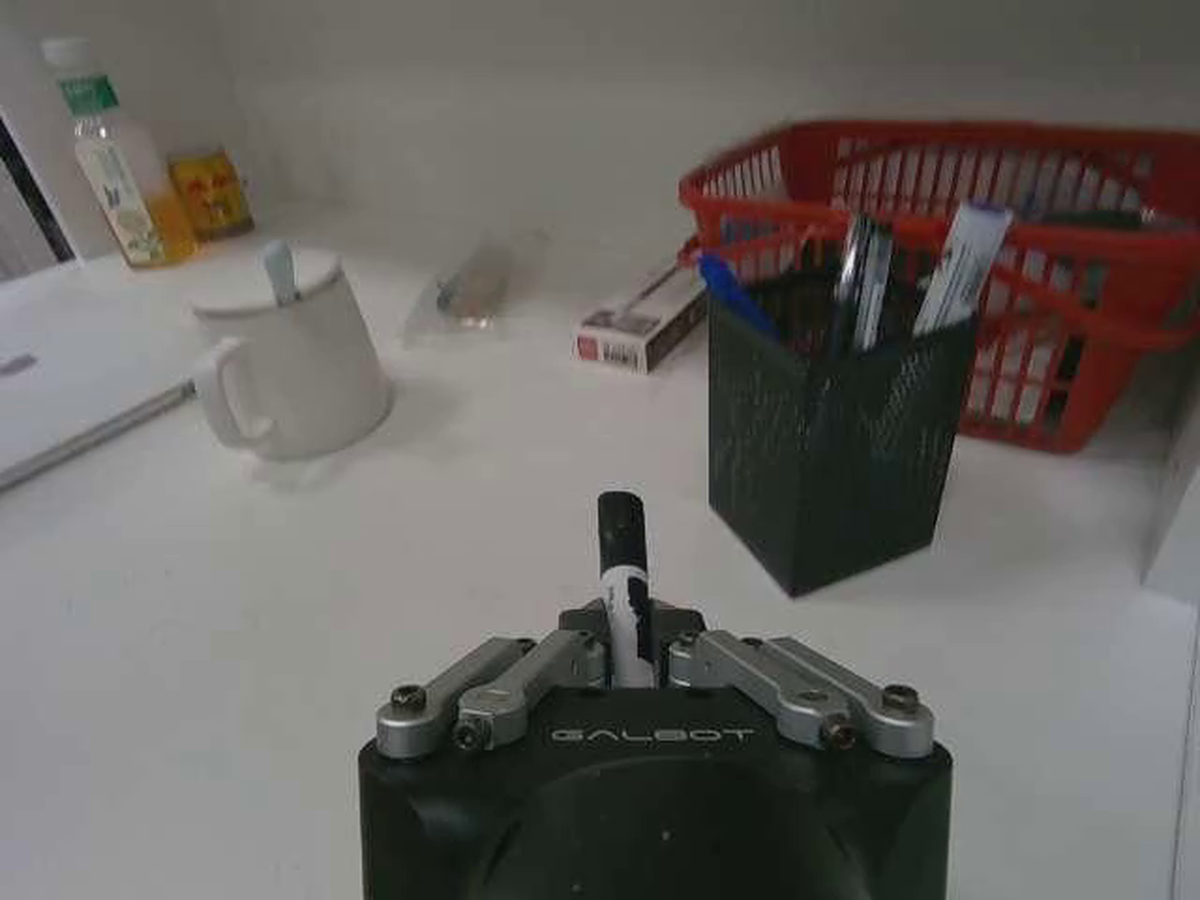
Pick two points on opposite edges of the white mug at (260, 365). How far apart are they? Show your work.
Physical size ≈ 10.0 cm
Opposite edges: (197, 392), (365, 322)
Apparent size = √((365 - 197)² + (392 - 322)²) = 182 px
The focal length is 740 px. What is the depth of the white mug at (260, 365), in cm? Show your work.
Distance = focal length × physical size / apparent size = 740 × 10.0 / 182 = 40.7 cm
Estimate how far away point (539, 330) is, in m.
0.53
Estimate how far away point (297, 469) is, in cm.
41.6
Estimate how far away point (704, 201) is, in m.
0.38
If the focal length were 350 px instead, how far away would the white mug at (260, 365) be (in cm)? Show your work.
Distance = focal length × physical size / apparent size = 350 × 10.0 / 182 = 19.2 cm
